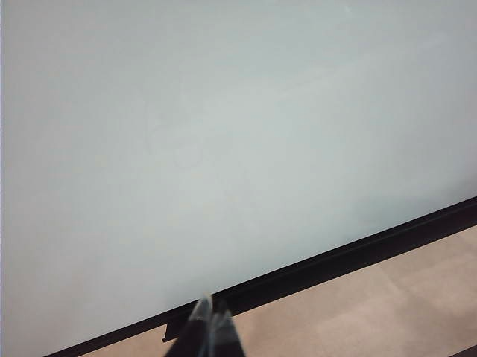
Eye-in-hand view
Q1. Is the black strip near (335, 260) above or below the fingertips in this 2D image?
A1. Above

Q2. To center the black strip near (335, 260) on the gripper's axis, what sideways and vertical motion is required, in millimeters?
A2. Right 116 mm and down 203 mm

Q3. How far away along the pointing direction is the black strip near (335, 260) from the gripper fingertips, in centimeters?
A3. 24.4 cm

